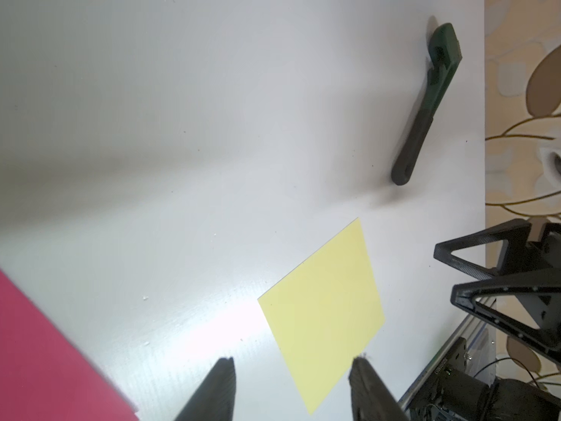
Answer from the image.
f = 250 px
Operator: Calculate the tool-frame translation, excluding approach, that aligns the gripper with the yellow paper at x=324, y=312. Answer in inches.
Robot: Right 1.3 in, then down 4.2 in
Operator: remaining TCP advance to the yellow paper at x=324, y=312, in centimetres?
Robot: Approx. 13.8 cm
